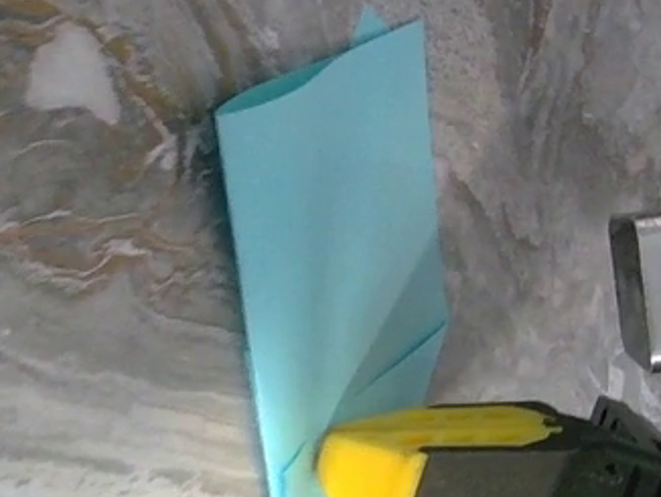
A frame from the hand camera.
The camera sees the spot at (153, 248) at a depth of 6.9 inches.
The camera is separated from the spot at (400, 258) by 10.0 inches.
For the spot at (410, 331) versus the spot at (242, 299), closer to the camera is the spot at (242, 299).
The actual distance between the spot at (400, 258) and the spot at (410, 331) is close to 1.1 inches.
By my estimate, the spot at (372, 370) is 9.8 inches from the camera.
Relative to the camera, the spot at (23, 262) sits at a depth of 5.9 inches.
The spot at (564, 364) appears at a camera distance of 14.8 inches.
